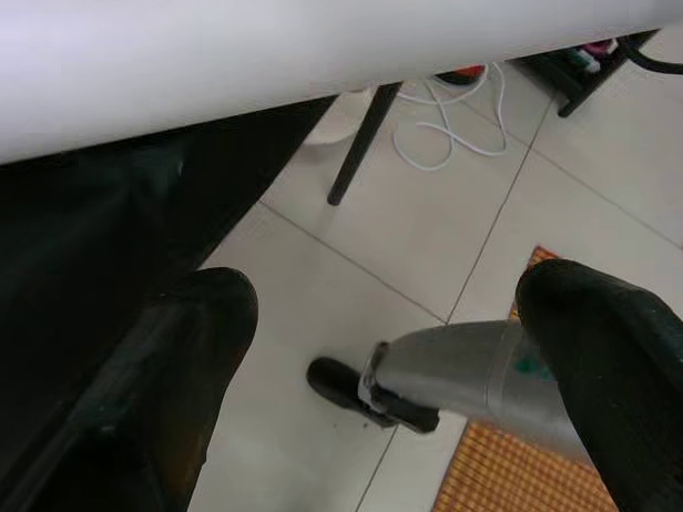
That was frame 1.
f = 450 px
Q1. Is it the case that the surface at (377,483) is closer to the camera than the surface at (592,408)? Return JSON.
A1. {"estimate": false}

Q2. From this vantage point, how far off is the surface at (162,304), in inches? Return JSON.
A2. {"estimate_in": 2.9}

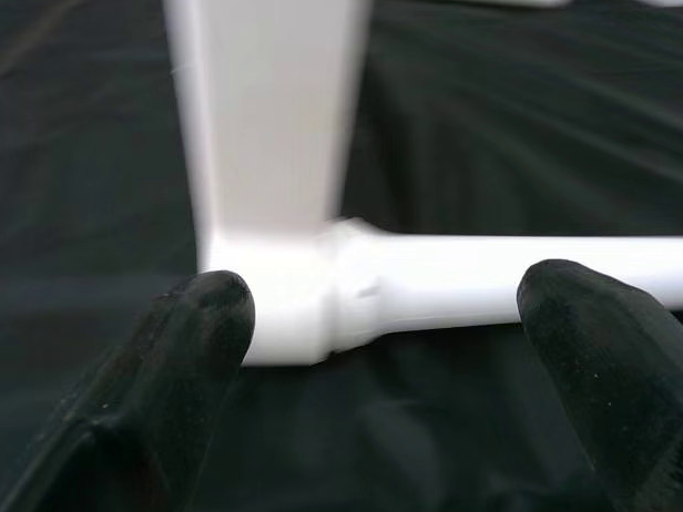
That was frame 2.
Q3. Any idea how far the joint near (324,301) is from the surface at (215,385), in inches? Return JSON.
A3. {"estimate_in": 2.3}

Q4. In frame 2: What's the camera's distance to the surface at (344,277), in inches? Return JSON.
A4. {"estimate_in": 5.4}

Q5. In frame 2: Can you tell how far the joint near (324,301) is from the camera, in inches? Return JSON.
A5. {"estimate_in": 5.3}

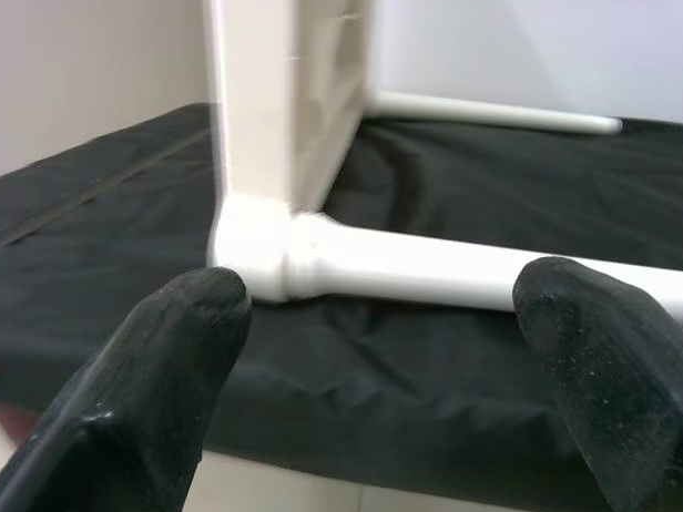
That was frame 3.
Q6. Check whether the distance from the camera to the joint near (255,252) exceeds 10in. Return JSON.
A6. {"estimate": false}

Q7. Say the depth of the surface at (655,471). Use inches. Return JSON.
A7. {"estimate_in": 2.4}

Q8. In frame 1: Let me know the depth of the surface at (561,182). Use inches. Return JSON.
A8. {"estimate_in": 40.0}

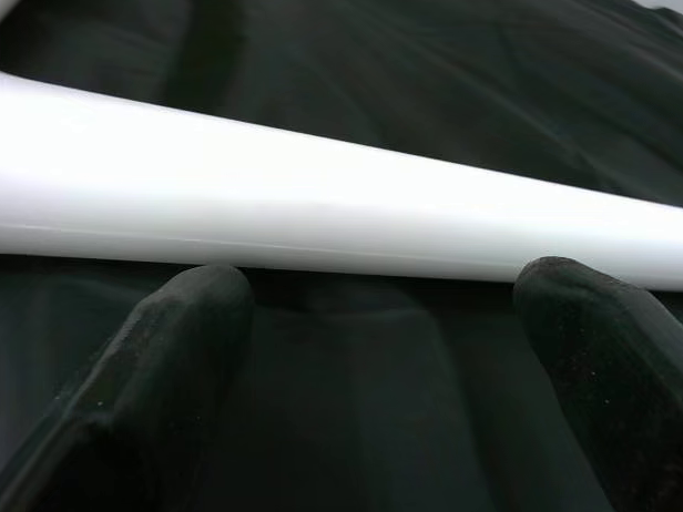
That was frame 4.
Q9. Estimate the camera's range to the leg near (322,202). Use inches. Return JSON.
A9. {"estimate_in": 5.1}

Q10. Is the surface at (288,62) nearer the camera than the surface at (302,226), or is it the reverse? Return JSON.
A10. {"estimate": "surface at (302,226)"}

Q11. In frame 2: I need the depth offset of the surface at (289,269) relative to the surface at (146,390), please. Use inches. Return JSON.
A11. {"estimate_in": 2.8}

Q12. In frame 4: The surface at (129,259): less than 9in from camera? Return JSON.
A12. {"estimate": true}

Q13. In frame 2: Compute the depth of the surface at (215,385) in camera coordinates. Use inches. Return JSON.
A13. {"estimate_in": 3.1}

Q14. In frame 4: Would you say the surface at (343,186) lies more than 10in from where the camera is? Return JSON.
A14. {"estimate": false}

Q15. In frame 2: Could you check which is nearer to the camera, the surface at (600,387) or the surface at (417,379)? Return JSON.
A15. {"estimate": "surface at (600,387)"}

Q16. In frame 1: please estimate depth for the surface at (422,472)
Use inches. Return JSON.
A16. {"estimate_in": 28.8}

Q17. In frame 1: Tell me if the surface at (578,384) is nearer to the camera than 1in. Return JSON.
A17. {"estimate": false}

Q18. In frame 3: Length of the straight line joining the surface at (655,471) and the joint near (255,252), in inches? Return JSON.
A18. {"estimate_in": 7.1}

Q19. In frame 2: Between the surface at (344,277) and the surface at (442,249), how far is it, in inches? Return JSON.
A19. {"estimate_in": 1.6}

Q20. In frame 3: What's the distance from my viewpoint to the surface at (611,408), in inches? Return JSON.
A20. {"estimate_in": 2.7}

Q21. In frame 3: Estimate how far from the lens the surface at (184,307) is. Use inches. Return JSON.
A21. {"estimate_in": 3.0}

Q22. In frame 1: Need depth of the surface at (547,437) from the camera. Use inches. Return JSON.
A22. {"estimate_in": 11.7}

